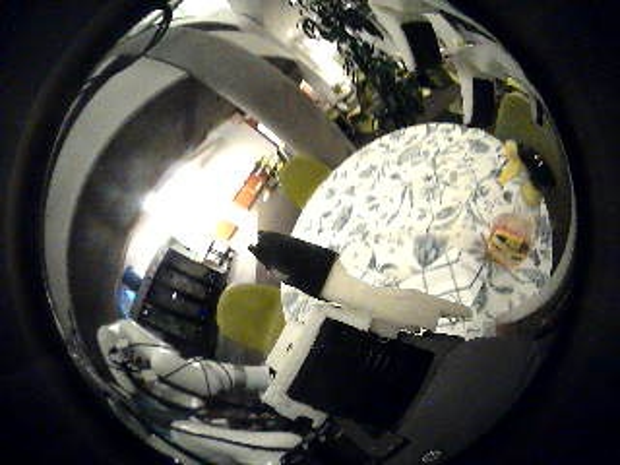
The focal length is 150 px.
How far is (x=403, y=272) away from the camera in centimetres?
29.3

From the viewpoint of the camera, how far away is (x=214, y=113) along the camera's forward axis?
1.786 meters

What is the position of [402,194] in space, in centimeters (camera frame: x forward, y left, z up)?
(39.4, -27.8, 10.6)

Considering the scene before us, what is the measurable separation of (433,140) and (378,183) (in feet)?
0.889

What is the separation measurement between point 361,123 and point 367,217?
285.9 centimetres

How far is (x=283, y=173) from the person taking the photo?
1.392 m

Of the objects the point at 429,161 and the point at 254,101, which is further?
the point at 254,101

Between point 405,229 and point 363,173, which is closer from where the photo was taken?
point 405,229

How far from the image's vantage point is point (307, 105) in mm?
1300

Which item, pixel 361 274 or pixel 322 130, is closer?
pixel 361 274

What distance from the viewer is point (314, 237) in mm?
595

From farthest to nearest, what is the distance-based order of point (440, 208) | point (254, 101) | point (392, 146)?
point (254, 101) > point (392, 146) > point (440, 208)

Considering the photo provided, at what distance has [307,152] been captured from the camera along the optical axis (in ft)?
5.318

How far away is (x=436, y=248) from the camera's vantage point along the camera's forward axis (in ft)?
0.846

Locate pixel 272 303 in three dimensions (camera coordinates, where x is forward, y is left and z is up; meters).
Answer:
(0.997, 0.275, -0.539)

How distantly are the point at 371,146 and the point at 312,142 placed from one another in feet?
3.577

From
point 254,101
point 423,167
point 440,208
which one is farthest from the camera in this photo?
point 254,101

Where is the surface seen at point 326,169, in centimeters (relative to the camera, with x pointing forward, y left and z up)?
(147.7, -17.5, 63.2)

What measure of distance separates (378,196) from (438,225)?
0.731 feet

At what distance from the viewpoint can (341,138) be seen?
5.250ft

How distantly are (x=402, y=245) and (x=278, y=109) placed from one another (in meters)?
1.691

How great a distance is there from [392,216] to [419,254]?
0.142 metres

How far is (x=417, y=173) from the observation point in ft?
1.245
